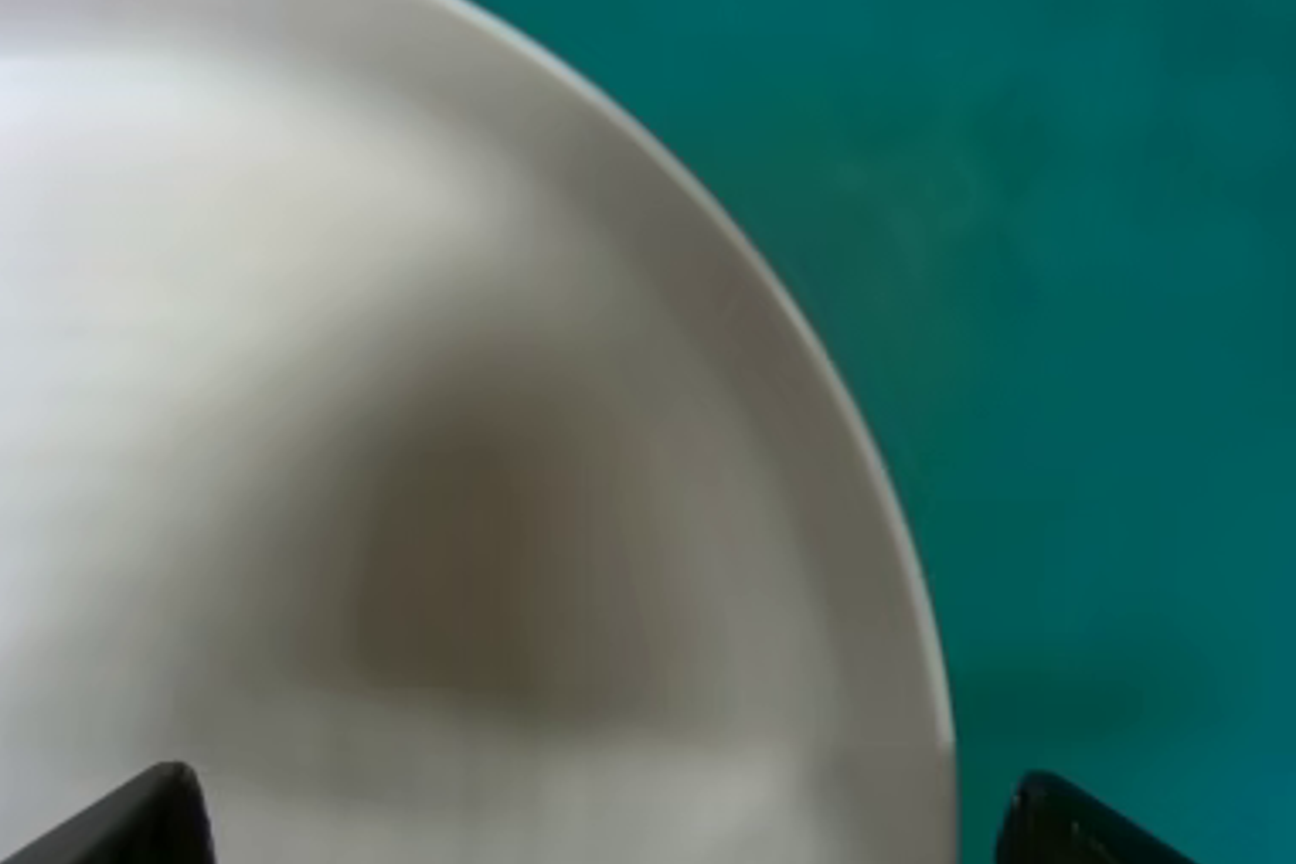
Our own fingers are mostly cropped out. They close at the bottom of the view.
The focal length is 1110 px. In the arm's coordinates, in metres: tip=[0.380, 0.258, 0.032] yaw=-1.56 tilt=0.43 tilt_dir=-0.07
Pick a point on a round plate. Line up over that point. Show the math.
Round plate: pixel (181, 389)
Where the gripper would land: (589, 730)
Error right in the image ~ -0.046 m
Error up in the image ~ 0.038 m
Image right, in the arm's axes = (cos(yaw), sin(yaw)) = (cos(-1.56), sin(-1.56)) = (0.011, -1.000)
Image up, in the arm's axes = (-sin(yaw), cos(yaw)) = (1.000, 0.011)
Move = error right * image right + error up * image up = -0.046 * (0.011, -1.000) + 0.038 * (1.000, 0.011) = (0.037, 0.046) m
Goal = tip + move = (0.380, 0.258) + (0.037, 0.046) = (0.417, 0.304) m
Length of the move = sqrt(0.037**2 + 0.046**2) = 0.059 m
Lined up before the move (within 0.02 m)? 0.059 >= 0.02, so no
